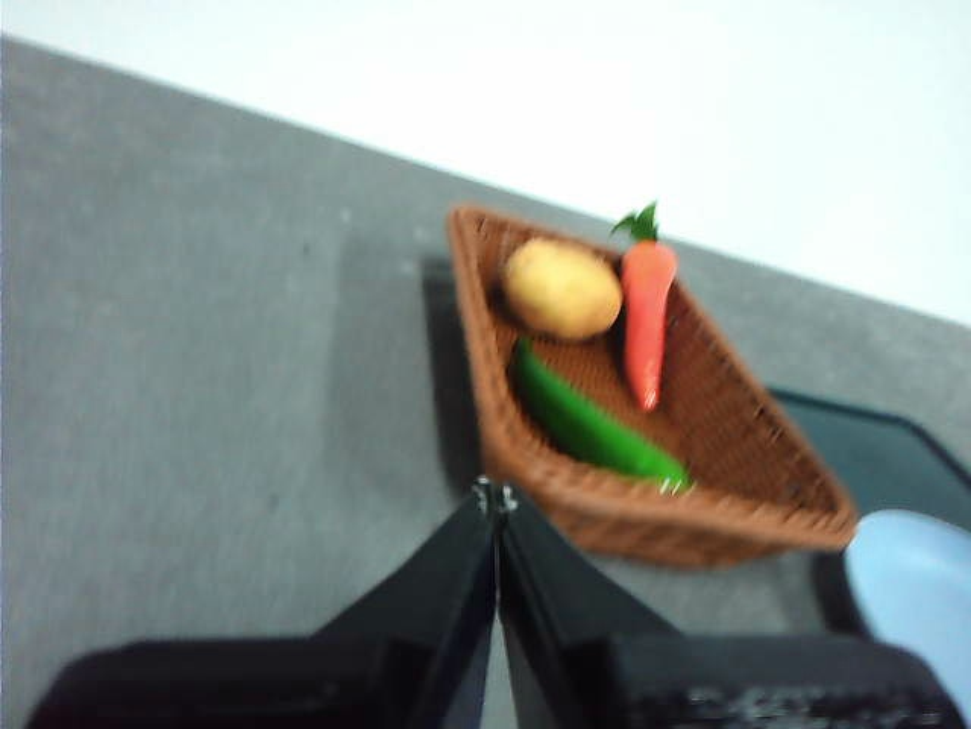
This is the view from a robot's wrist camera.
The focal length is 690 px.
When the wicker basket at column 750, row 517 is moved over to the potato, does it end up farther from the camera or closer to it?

Farther

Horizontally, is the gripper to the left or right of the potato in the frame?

Left

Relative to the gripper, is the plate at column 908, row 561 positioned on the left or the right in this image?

Right

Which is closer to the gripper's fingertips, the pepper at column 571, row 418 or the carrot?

The pepper

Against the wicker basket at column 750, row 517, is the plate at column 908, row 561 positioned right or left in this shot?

Right

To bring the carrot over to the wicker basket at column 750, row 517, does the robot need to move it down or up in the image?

Down

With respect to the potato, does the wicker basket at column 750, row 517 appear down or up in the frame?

Down

